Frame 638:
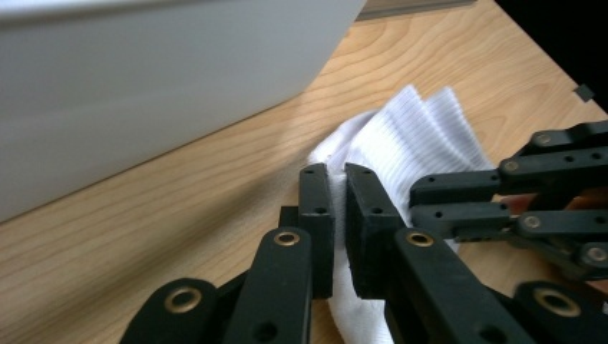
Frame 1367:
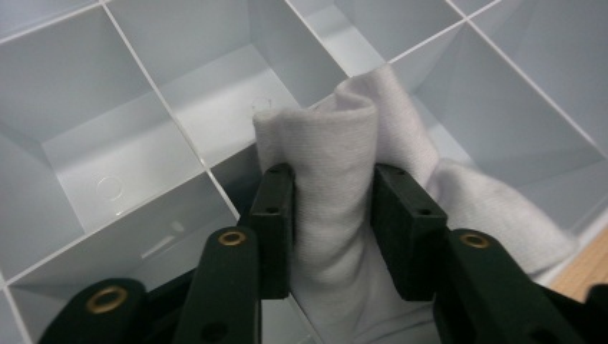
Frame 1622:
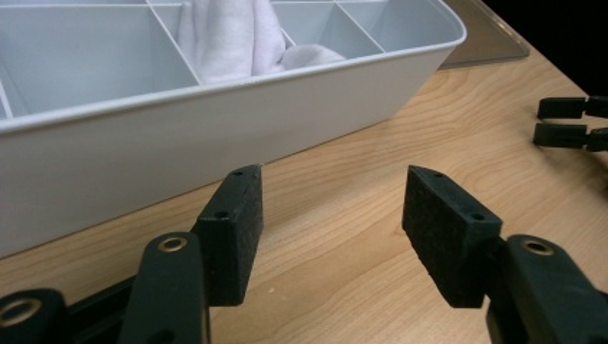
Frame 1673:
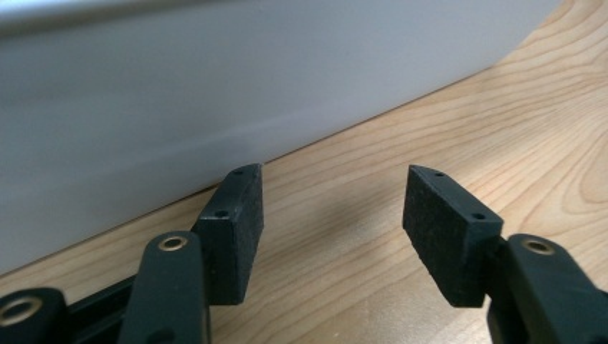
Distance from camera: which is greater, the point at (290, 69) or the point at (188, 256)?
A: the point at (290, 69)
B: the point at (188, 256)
A
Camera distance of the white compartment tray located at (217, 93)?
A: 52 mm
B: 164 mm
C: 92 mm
C
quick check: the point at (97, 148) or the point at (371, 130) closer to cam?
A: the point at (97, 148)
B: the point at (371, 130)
A
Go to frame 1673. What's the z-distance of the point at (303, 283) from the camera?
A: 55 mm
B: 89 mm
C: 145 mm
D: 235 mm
C
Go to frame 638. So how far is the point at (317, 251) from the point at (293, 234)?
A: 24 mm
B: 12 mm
B
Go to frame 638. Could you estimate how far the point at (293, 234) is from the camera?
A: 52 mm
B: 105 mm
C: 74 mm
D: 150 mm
C
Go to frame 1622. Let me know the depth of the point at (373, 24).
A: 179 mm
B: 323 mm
B
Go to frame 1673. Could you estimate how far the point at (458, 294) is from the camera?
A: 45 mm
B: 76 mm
B
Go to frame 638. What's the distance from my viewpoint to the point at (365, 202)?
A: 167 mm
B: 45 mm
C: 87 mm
C
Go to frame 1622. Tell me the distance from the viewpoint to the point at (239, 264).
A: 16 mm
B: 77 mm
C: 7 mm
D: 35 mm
B
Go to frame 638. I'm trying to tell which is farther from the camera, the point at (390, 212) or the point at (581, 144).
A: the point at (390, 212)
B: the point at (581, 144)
B
